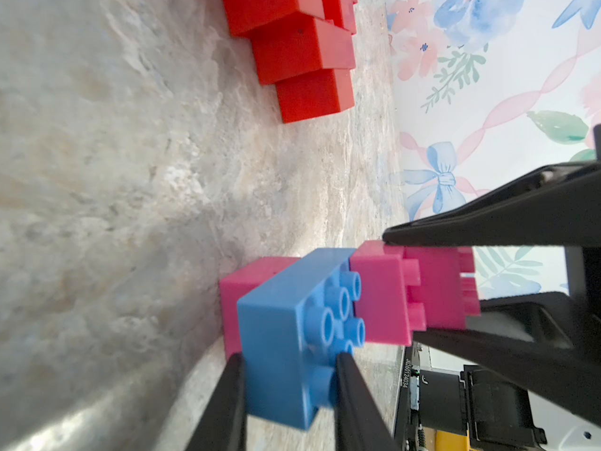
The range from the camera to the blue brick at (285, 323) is 8.1 centimetres.
